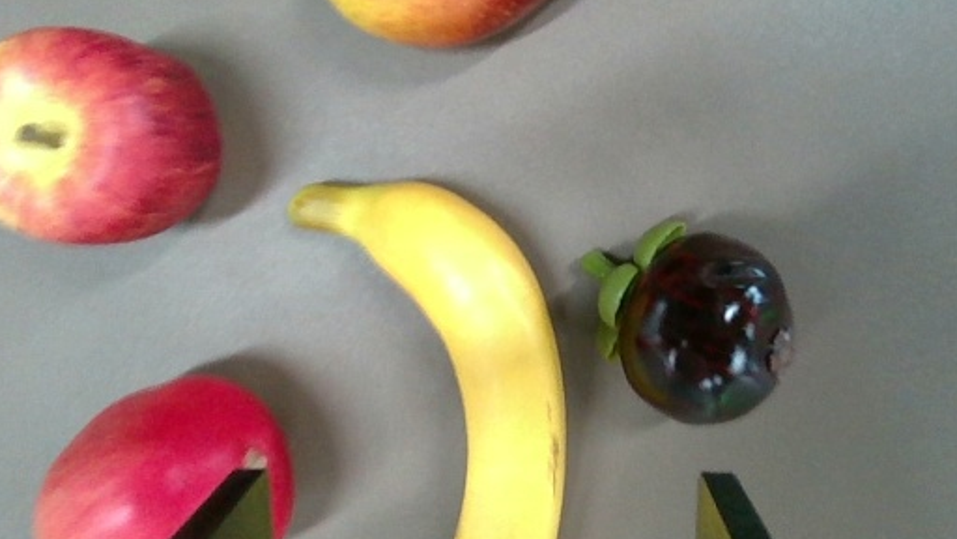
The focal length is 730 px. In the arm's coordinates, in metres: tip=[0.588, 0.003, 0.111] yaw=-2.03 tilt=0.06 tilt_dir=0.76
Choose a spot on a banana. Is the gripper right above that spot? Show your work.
Banana: pixel (479, 397)
Where the gripper would land: (511, 408)
Error right in the image ≈ -0.011 m
Error up in the image ≈ 0.004 m
Image right, in the arm's axes = (cos(yaw), sin(yaw)) = (cos(-2.03), sin(-2.03)) = (-0.443, -0.896)
Image up, in the arm's axes = (-sin(yaw), cos(yaw)) = (0.896, -0.443)
Move = error right * image right + error up * image up = -0.011 * (-0.443, -0.896) + 0.004 * (0.896, -0.443) = (0.008, 0.008) m
New position = tip + move = (0.588, 0.003) + (0.008, 0.008) = (0.596, 0.011) m
Distance to move = sqrt(0.008^2 + 0.008^2) = 0.011 m
Lined up (within 0.02 m)? 0.011 < 0.02, so yes
